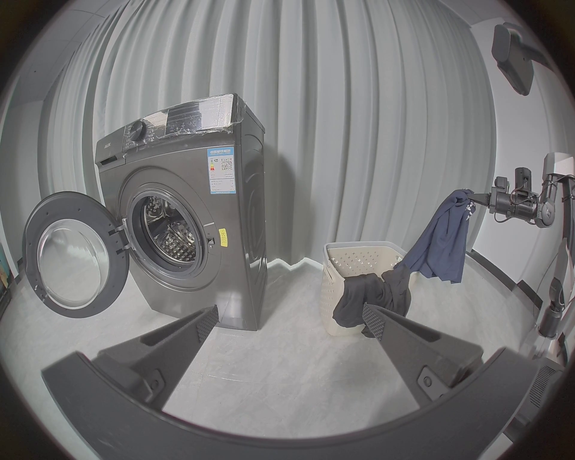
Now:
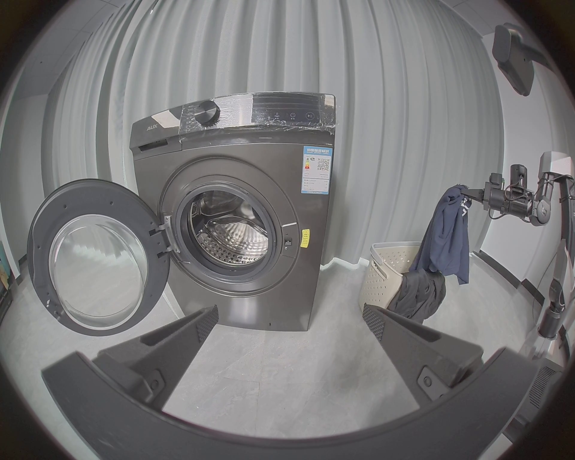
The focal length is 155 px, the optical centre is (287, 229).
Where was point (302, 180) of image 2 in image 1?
[209, 181]
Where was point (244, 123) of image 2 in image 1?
[161, 136]
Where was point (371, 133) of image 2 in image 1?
[333, 126]
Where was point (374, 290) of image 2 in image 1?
[327, 294]
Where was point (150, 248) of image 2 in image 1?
[110, 246]
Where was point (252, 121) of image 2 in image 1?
[166, 134]
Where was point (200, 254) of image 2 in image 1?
[153, 251]
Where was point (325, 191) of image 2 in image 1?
[232, 191]
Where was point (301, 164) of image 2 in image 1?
[207, 166]
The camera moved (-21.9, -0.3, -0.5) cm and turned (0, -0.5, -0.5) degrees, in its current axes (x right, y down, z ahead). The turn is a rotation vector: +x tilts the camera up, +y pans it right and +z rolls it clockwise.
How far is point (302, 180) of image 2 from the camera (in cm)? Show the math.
In image 1: (209, 181)
Lens distortion: too large to triangulate
Estimated depth ≈ 35.2 cm
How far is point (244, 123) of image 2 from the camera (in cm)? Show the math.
In image 1: (161, 136)
Lens distortion: too large to triangulate
Estimated depth ≈ 29.4 cm
